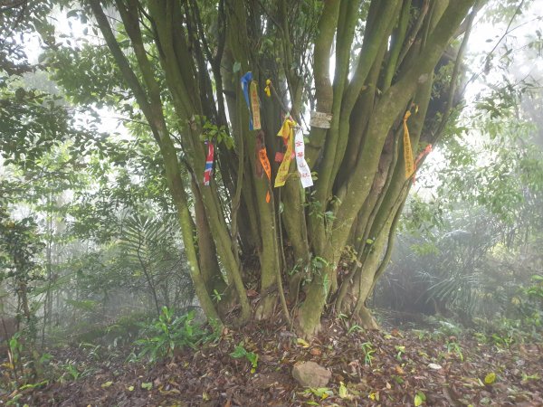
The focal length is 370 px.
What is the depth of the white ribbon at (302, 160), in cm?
217.4
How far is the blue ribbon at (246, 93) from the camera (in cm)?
241.8
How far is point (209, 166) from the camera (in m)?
2.689
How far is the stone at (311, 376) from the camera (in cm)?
221.7
